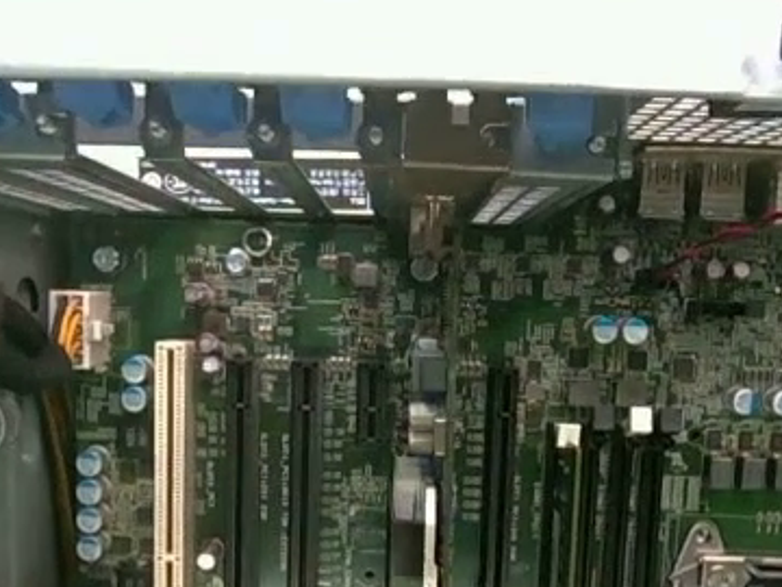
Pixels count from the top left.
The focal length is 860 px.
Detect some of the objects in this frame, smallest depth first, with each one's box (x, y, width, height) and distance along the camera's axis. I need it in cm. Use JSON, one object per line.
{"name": "cylindrical capacitor", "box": [621, 315, 31, 31], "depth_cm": 26.2}
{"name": "cylindrical capacitor", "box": [589, 315, 32, 31], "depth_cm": 26.5}
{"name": "cylindrical capacitor", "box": [119, 354, 33, 31], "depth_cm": 26.6}
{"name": "cylindrical capacitor", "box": [726, 387, 34, 30], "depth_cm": 26.6}
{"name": "cylindrical capacitor", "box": [119, 385, 29, 28], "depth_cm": 26.6}
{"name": "cylindrical capacitor", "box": [76, 444, 35, 34], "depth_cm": 26.8}
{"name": "cylindrical capacitor", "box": [76, 478, 30, 29], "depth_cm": 26.8}
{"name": "cylindrical capacitor", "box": [76, 507, 30, 28], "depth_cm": 26.8}
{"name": "cylindrical capacitor", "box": [76, 535, 33, 28], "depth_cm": 26.9}

